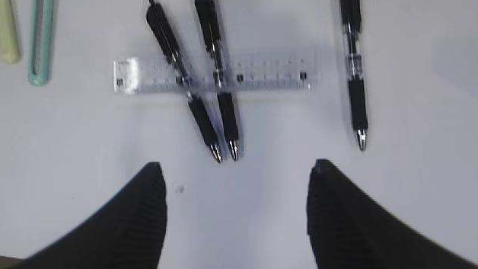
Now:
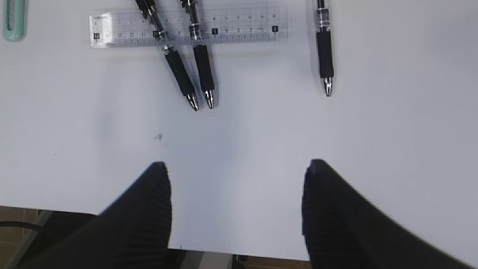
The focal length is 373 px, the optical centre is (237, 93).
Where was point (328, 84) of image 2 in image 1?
[362, 137]
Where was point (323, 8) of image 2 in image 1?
[354, 53]
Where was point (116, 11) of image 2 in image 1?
[140, 57]
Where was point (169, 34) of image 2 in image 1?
[193, 81]
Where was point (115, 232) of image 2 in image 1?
on the gripper
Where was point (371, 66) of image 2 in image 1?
[409, 117]
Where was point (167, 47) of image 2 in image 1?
[190, 94]
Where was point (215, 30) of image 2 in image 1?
[241, 76]
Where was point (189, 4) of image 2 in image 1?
[213, 49]
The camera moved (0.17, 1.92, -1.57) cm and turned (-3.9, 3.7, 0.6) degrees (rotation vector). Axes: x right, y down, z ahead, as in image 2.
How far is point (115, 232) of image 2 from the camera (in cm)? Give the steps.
In image 1: it moves with the camera, so can't triangulate
Depth by eye ≈ 7.8 cm
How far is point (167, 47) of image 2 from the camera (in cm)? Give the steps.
In image 1: (190, 94)
Lens distortion: small
Corrected for the turn = (190, 94) rotated by (3.9, -3.7, -0.6) degrees = (165, 69)
Parallax in y = 69 − 47 = 22 px
Pixels from centre = 69 − 93 = -24 px
Depth = (focal length × move down − pixels from centre × move ahead) ÷ parallax = (373 × 1.92 − (-24) × (-1.57)) ÷ 22 = (716.16 − 37.68) ÷ 22 = 678.48 ÷ 22 = 30.8 cm
